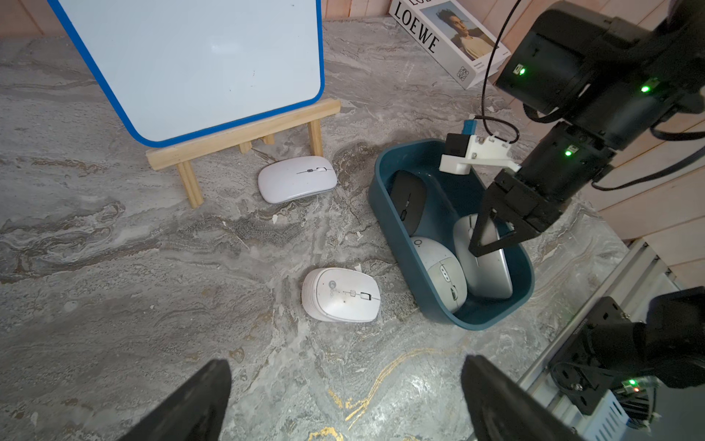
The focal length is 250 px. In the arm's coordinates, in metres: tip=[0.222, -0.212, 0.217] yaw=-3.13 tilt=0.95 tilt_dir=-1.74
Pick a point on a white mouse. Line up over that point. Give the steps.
White mouse: pixel (439, 261)
Where the gripper would land: (301, 357)
Gap right in the picture ≈ 0.166 m
Gap up in the picture ≈ 0.105 m
Picture right, in the arm's axes = (cos(yaw), sin(yaw)) = (cos(-3.13), sin(-3.13)) = (-1.000, -0.012)
Picture up, in the arm's axes = (-sin(yaw), cos(yaw)) = (0.012, -1.000)
Move = gap right * picture right + gap up * picture up = 0.166 * (-1.000, -0.012) + 0.105 * (0.012, -1.000) = (-0.165, -0.107) m
Goal = tip + move = (0.222, -0.212) + (-0.165, -0.107) = (0.057, -0.319) m
Length of the move = sqrt((-0.165)^2 + (-0.107)^2) = 0.197 m
Already lined up (within 0.02 m)? 0.197 >= 0.02, so no
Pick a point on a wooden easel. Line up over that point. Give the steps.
Wooden easel: pixel (177, 155)
Where the gripper would land: (301, 357)
Gap right in the picture ≈ -0.141 m
Gap up in the picture ≈ 0.167 m
Picture right, in the arm's axes = (cos(yaw), sin(yaw)) = (cos(-3.13), sin(-3.13)) = (-1.000, -0.012)
Picture up, in the arm's axes = (-sin(yaw), cos(yaw)) = (0.012, -1.000)
Move = gap right * picture right + gap up * picture up = -0.141 * (-1.000, -0.012) + 0.167 * (0.012, -1.000) = (0.143, -0.165) m
Goal = tip + move = (0.222, -0.212) + (0.143, -0.165) = (0.365, -0.377) m
Length of the move = sqrt(0.143^2 + (-0.165)^2) = 0.218 m
Already lined up (within 0.02 m)? 0.218 >= 0.02, so no
